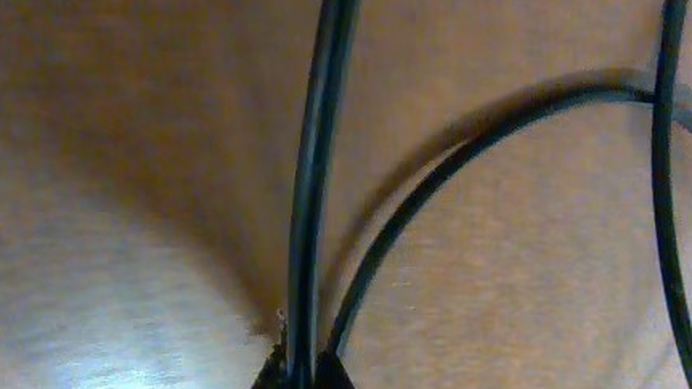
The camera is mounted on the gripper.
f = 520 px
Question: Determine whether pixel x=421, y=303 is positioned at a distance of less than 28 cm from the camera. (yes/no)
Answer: yes

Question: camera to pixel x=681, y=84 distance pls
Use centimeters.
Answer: 12.7

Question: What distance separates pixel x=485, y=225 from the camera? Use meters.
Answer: 0.119

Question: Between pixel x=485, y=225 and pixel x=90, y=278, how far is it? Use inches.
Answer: 3.2

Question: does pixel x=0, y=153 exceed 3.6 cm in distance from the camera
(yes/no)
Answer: yes

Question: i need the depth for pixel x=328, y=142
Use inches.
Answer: 3.5

